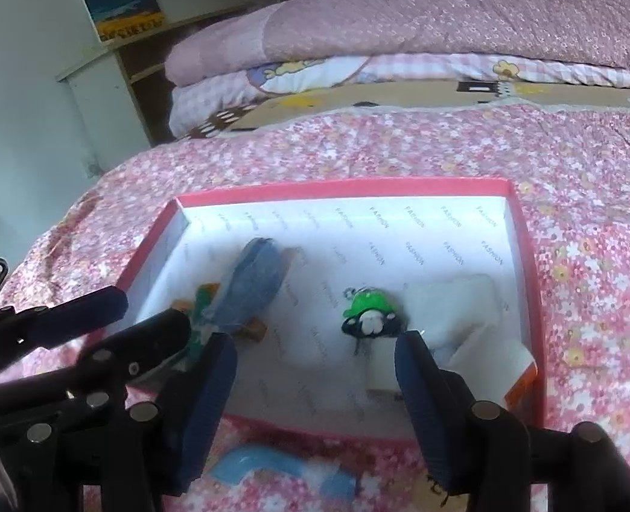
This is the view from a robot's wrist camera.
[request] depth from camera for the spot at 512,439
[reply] 6.5 cm.
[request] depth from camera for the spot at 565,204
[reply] 26.5 cm.
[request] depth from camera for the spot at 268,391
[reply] 20.6 cm.
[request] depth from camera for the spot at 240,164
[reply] 43.9 cm.
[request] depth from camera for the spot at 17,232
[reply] 110.6 cm.
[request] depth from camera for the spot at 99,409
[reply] 8.2 cm.
